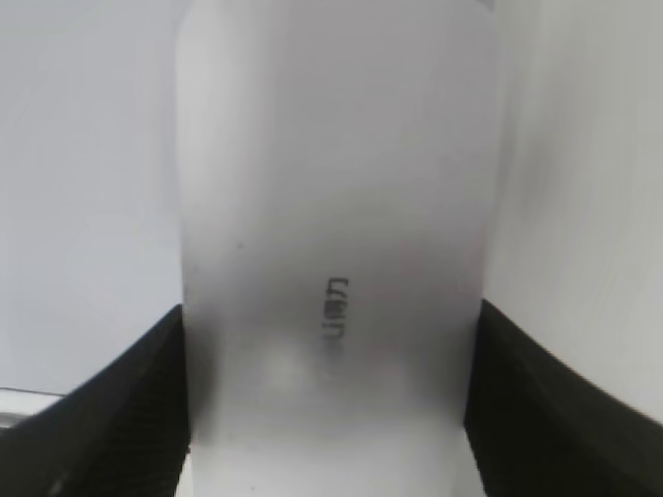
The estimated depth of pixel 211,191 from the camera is 10.8 centimeters.
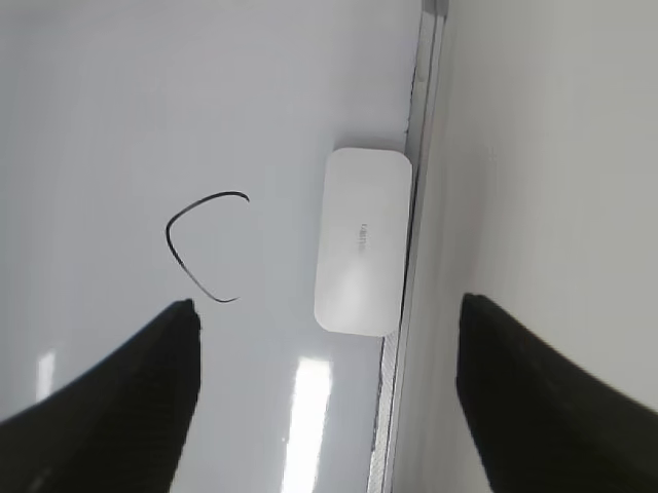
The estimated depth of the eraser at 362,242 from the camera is 38.0 centimeters.
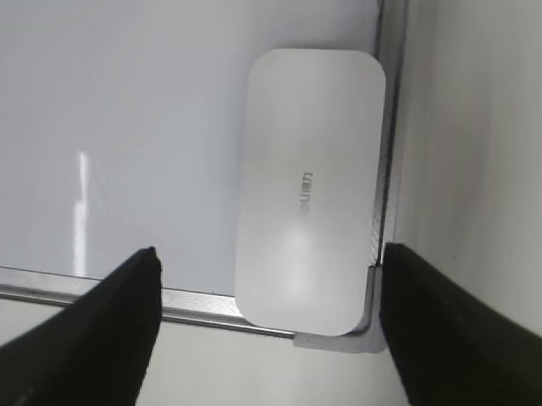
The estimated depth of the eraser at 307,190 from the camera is 19.8 centimeters.
